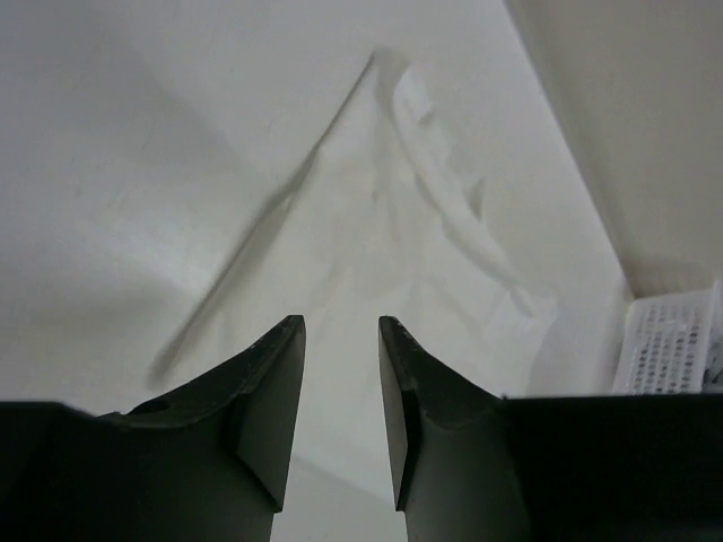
[INFO] the surface at (501, 218) depth from viewpoint (centimetres): 38.0
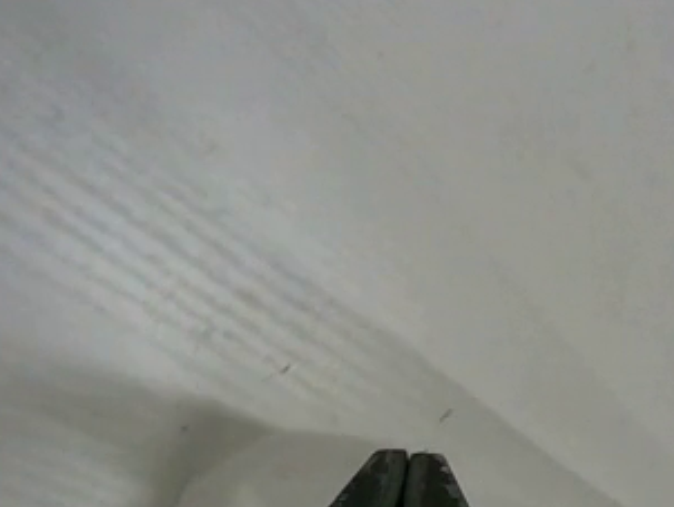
[INFO] the surface at (304, 333) depth from viewpoint (centimetres): 21.7
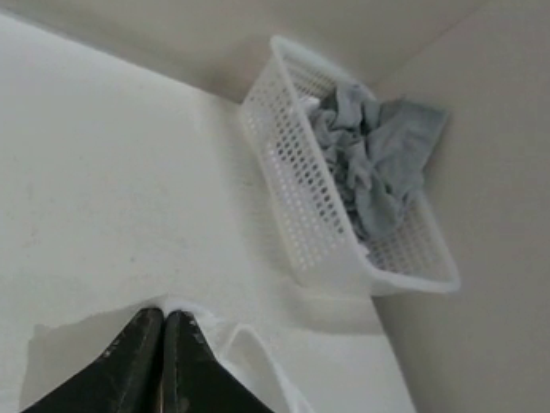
[INFO] the surface at (224, 243) depth from viewpoint (centimetres): 68.1
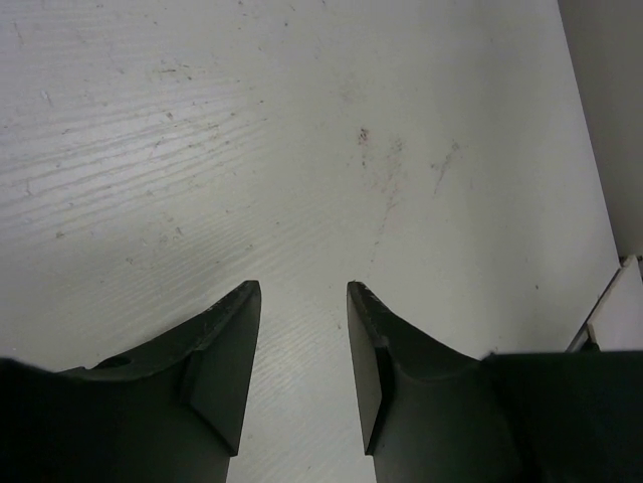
[INFO] the surface at (193, 24) depth from viewpoint (centimetres): 18.1
